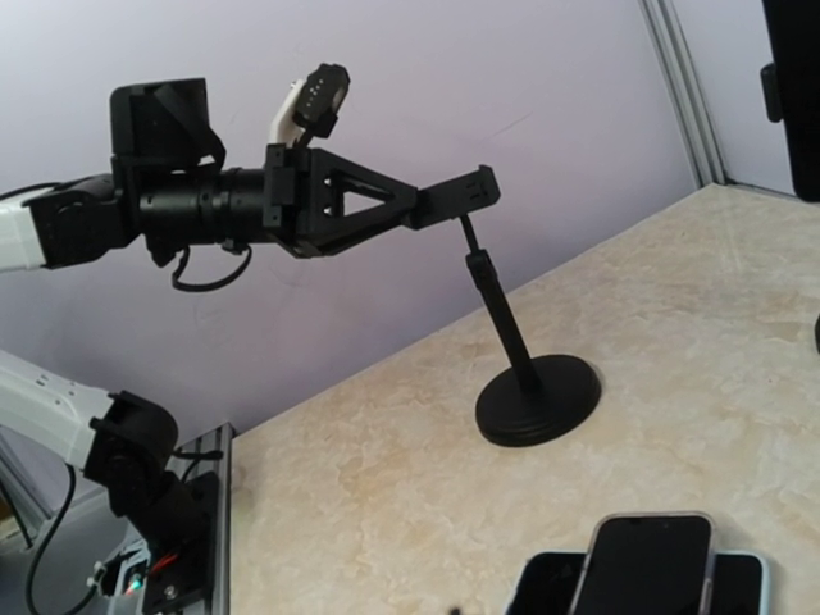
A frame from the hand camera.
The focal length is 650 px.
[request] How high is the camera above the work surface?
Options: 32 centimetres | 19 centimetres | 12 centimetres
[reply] 32 centimetres
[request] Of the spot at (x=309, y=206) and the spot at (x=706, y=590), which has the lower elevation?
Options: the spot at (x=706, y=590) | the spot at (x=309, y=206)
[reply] the spot at (x=706, y=590)
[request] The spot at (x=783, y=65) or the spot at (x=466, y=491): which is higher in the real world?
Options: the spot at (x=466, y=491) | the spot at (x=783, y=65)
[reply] the spot at (x=783, y=65)
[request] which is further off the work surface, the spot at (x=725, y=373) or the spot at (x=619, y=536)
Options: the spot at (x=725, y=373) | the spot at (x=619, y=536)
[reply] the spot at (x=619, y=536)
